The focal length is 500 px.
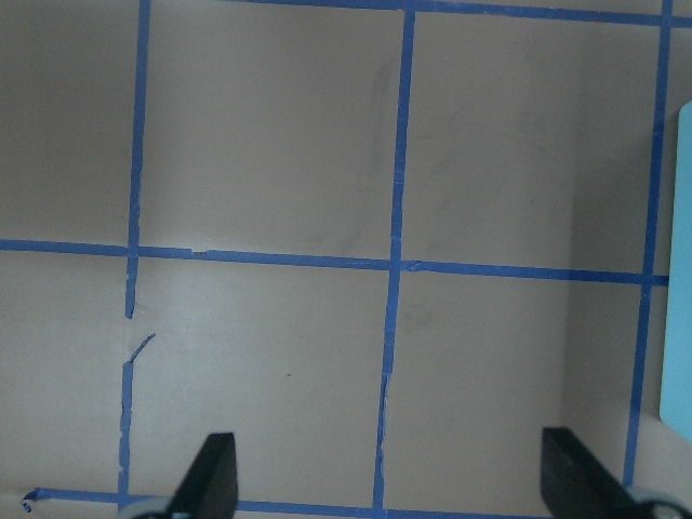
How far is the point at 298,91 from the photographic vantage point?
46.4 cm

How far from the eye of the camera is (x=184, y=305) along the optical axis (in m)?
0.47

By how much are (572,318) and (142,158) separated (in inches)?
16.93

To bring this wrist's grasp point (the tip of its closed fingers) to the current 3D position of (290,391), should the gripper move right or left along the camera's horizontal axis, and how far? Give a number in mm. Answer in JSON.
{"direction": "left", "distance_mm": 67}

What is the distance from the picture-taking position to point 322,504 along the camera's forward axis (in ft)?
1.59

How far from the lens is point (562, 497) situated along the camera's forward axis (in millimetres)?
129

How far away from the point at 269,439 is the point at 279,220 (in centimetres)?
21.0

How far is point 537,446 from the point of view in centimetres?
48.0

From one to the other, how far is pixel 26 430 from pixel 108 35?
383 mm

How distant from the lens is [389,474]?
0.48m

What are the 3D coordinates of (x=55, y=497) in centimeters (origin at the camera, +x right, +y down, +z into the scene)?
(-28.4, 23.1, 48.5)

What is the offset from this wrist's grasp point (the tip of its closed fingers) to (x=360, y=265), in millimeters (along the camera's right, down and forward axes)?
(0, -52, 312)

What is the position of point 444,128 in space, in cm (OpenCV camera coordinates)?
(8.9, -12.2, 46.5)

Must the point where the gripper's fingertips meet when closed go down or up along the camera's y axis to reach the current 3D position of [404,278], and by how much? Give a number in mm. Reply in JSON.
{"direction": "up", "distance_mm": 40}

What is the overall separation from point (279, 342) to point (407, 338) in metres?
0.12

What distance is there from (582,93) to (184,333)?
433 mm

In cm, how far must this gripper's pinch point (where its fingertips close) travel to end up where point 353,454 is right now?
34.6

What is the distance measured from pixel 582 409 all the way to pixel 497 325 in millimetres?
114

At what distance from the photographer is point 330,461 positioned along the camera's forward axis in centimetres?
48.2

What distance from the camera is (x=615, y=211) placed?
0.47 metres

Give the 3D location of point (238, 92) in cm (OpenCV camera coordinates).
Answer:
(-10.1, -15.4, 46.4)

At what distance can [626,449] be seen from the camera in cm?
48.0
